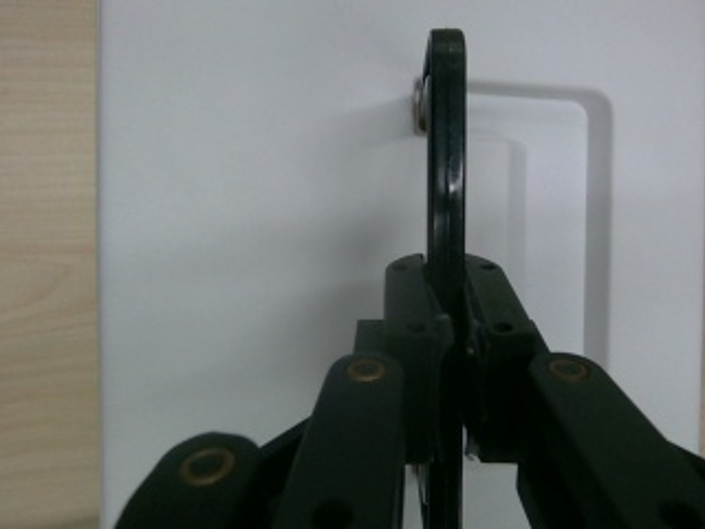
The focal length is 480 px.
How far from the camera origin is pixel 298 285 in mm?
168

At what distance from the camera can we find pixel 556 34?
0.165 metres

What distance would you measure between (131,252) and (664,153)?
19.5cm

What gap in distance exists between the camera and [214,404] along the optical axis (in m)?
0.171

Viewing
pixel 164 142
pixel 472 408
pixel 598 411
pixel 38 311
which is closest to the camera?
pixel 598 411

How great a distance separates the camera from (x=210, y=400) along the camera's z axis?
17.0cm

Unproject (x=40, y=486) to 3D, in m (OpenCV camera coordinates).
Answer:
(-0.181, 0.129, 0.294)

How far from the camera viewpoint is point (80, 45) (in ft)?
0.905

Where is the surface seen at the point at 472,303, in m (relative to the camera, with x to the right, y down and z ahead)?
(0.023, 0.007, 0.088)

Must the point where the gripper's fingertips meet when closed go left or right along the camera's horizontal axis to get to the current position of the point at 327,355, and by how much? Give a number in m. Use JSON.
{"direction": "left", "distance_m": 0.028}

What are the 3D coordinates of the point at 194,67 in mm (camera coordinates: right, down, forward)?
(-50, -63, 157)

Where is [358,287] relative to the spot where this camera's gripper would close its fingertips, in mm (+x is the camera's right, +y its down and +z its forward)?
(-17, 1, 58)

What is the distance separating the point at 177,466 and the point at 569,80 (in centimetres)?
17.4

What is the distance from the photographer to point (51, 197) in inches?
11.08

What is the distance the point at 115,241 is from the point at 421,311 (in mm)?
118

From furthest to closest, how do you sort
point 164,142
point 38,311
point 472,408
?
point 38,311, point 164,142, point 472,408

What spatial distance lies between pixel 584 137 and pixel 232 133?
126mm

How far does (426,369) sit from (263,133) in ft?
0.371

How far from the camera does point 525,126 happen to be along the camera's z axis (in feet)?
0.560

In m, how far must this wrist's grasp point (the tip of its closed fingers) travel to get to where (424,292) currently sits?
0.021

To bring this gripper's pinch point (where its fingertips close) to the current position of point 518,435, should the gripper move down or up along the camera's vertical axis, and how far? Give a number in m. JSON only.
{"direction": "down", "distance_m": 0.021}

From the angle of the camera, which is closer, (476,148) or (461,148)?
(461,148)

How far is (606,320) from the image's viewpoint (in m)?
0.177

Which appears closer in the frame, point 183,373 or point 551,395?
point 551,395

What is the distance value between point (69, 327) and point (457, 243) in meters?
0.270

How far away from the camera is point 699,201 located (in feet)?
0.570
